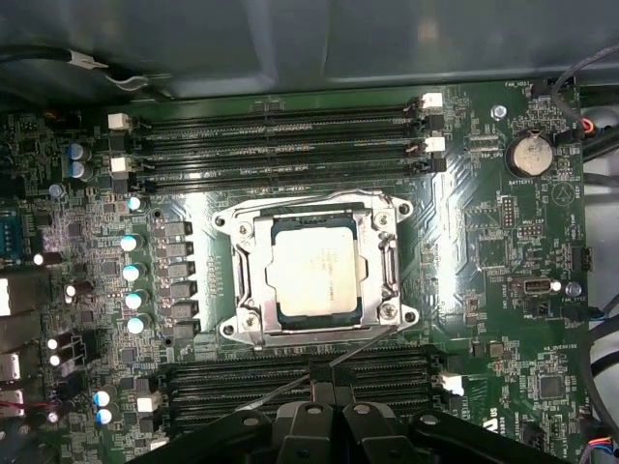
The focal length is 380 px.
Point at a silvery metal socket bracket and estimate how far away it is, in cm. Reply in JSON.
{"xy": [316, 270], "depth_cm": 19.2}
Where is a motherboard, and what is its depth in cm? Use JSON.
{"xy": [200, 250], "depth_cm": 19.8}
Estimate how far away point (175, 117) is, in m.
0.195
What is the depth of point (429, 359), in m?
0.192
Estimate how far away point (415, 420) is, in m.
0.108
